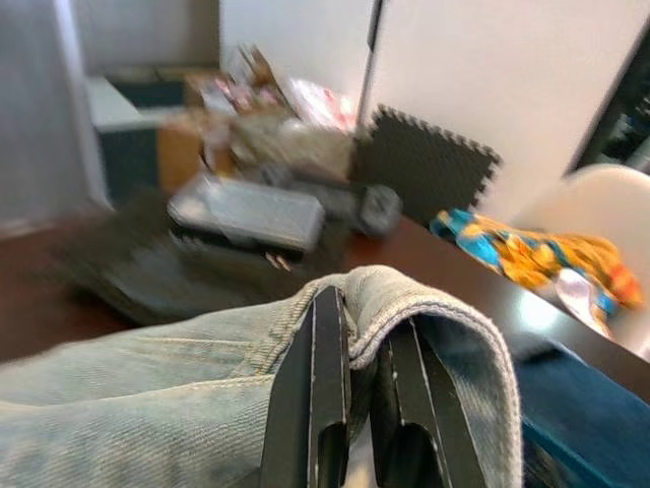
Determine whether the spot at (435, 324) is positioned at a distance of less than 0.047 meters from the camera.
No
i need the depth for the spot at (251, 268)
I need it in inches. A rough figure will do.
The camera is 17 inches from the spot at (251, 268).
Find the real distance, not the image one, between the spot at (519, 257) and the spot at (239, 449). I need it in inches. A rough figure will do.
I'd say 31 inches.
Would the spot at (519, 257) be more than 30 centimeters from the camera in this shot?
Yes
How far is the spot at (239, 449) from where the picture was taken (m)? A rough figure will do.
The camera is 0.10 meters from the spot at (239, 449).
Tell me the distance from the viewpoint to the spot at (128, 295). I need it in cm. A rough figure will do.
It's 36 centimeters away.
